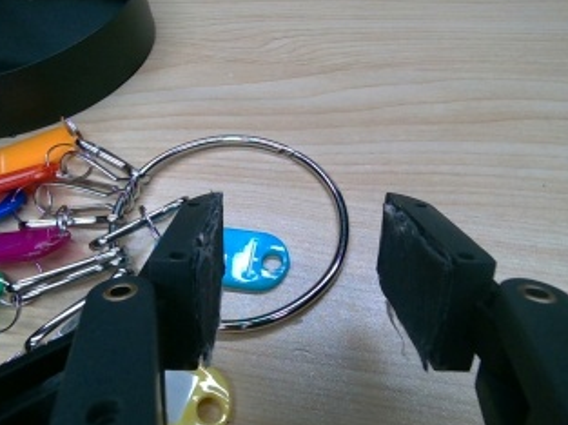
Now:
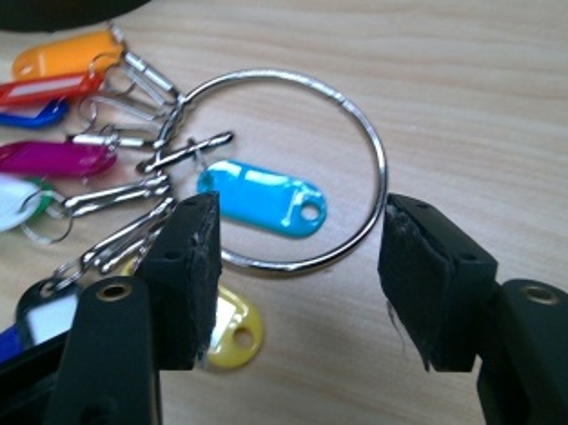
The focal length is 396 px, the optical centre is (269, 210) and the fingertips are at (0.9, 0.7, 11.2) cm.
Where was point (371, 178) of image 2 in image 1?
[332, 220]
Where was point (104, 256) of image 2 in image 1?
[53, 335]
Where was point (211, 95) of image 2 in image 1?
[165, 167]
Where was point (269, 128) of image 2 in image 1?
[224, 188]
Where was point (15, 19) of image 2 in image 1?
out of view
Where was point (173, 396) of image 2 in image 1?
out of view
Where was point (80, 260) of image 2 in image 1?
[26, 344]
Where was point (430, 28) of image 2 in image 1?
[370, 78]
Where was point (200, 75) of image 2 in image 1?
[154, 151]
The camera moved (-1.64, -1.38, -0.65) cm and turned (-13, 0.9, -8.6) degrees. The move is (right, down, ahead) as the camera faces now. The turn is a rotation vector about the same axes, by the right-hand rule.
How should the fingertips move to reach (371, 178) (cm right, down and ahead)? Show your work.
In image 1: (332, 220)
Lens distortion: small
With the camera's turn undone = (332, 220) rotated by (13, -0.9, 8.6) degrees = (331, 139)
Parallax in x = 331 - 371 = -40 px
Pixels from centre = 331 - 269 = 62 px
Depth = (focal length × move right - pixels from centre × move ahead) / parallax = (396 × (-1.64) - 62 × (-0.65)) / (-40) = (-649.44 - (-40.3)) / (-40) = -609.14 / (-40) = 15.2 cm
Right of the camera = (x - centre x) × depth / focal length = (371 - 269) × 15.2 / 396 = 3.9 cm
Down from the camera = (y - centre y) × depth / focal length = (178 - 210) × 15.2 / 396 = -1.2 cm
Offset = (right, down, depth) - fingertips = (3.9, -1.2, 15.2) - (0.9, 0.7, 11.2) = (3.0, -1.9, 4.0) cm
Is that point where the fingertips would close? no
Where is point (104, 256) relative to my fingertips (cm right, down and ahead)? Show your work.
In image 1: (53, 335)
Lens distortion: small
With the camera's turn undone = (53, 335) rotated by (13, -0.9, 8.6) degrees = (43, 210)
Parallax in x = 43 - 104 = -61 px
Pixels from centre = 43 - 269 = -226 px
Depth = (focal length × move right - pixels from centre × move ahead) / parallax = (396 × (-1.64) - (-226) × (-0.65)) / (-61) = (-649.44 - 146.9) / (-61) = -796.34 / (-61) = 13.1 cm
Right of the camera = (x - centre x) × depth / focal length = (104 - 269) × 13.1 / 396 = -5.5 cm
Down from the camera = (y - centre y) × depth / focal length = (256 - 210) × 13.1 / 396 = 1.5 cm
Offset = (right, down, depth) - fingertips = (-5.5, 1.5, 13.1) - (0.9, 0.7, 11.2) = (-6.4, 0.8, 1.9) cm
Is that point where the fingertips would close? no
